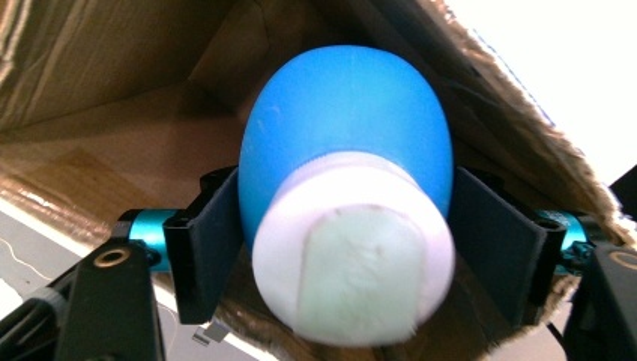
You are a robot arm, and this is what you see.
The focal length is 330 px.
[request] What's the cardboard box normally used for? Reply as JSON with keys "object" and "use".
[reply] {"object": "cardboard box", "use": "storing or shipping items"}
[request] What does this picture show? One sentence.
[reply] A two-jaw gripper is holding a blue object with a white end over an open cardboard box.
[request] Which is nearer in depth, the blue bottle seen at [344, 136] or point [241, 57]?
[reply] blue bottle seen at [344, 136]
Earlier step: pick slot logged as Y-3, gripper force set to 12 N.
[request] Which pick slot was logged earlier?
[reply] Slot Y-3
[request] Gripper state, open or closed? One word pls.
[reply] Closed
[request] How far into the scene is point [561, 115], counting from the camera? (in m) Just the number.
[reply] 0.233
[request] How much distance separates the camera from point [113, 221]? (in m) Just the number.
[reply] 0.087
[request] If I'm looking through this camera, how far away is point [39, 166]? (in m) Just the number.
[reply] 0.085
